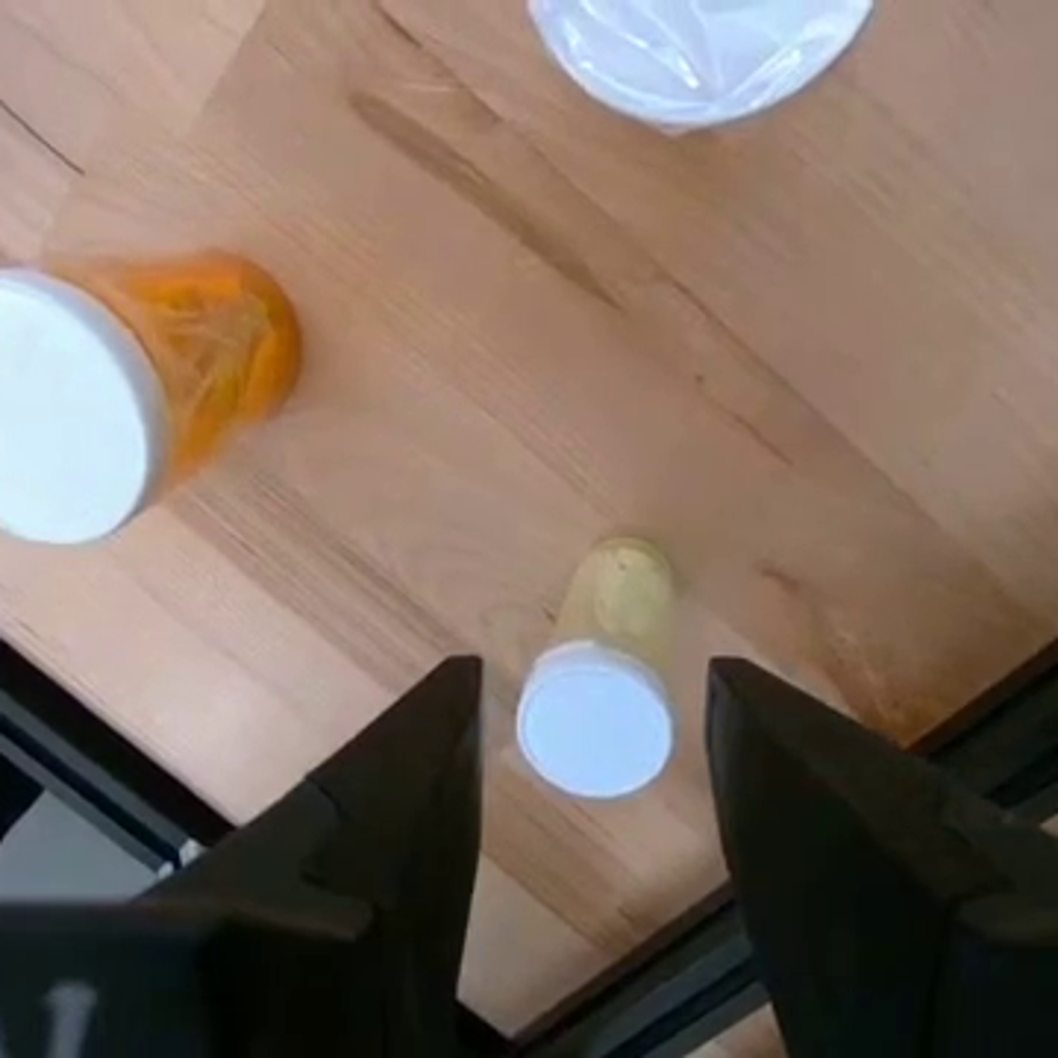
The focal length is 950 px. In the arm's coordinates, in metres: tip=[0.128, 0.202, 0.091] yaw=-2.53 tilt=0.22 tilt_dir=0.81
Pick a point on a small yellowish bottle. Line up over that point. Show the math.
Small yellowish bottle: pixel (598, 706)
Where the gripper would land: (671, 438)
Error right in the image ≈ -0.006 m
Error up in the image ≈ -0.025 m
Image right, in the arm's axes = (cos(yaw), sin(yaw)) = (cos(-2.53), sin(-2.53)) = (-0.819, -0.574)
Image up, in the arm's axes = (-sin(yaw), cos(yaw)) = (0.574, -0.819)
Move = error right × image right + error up × image up = -0.006 × (-0.819, -0.574) + (-0.025) × (0.574, -0.819) = (-0.009, 0.024) m
Target = tip + move = (0.128, 0.202) + (-0.009, 0.024) = (0.119, 0.226) m
Length of the move = √((-0.009)² + 0.024²) = 0.026 m
Lined up before the move (within 0.02 m)? 0.026 ≥ 0.02, so no
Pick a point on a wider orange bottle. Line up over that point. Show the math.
Wider orange bottle: pixel (74, 383)
Where the gripper would land: (671, 438)
Error right in the image ≈ -0.086 m
Error up in the image ≈ 0.025 m
Image right, in the arm's axes = (cos(yaw), sin(yaw)) = (cos(-2.53), sin(-2.53)) = (-0.819, -0.574)
Image up, in the arm's axes = (-sin(yaw), cos(yaw)) = (0.574, -0.819)
Move = error right × image right + error up × image up = -0.086 × (-0.819, -0.574) + 0.025 × (0.574, -0.819) = (0.085, 0.029) m
Target = tip + move = (0.128, 0.202) + (0.085, 0.029) = (0.213, 0.231) m
Length of the move = √(0.085² + 0.029²) = 0.090 m
Lined up before the move (within 0.02 m)? 0.090 ≥ 0.02, so no
